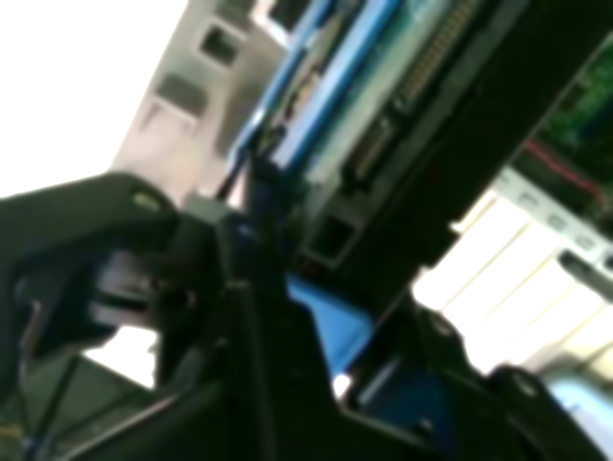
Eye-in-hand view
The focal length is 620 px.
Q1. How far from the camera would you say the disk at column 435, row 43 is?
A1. Roughly 115mm

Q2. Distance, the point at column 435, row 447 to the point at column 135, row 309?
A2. Roughly 56mm

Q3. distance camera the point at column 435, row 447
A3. Roughly 95mm

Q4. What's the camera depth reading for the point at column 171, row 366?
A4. Roughly 109mm

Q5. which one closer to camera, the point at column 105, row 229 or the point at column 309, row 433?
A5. The point at column 309, row 433

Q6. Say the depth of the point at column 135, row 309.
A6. Roughly 111mm

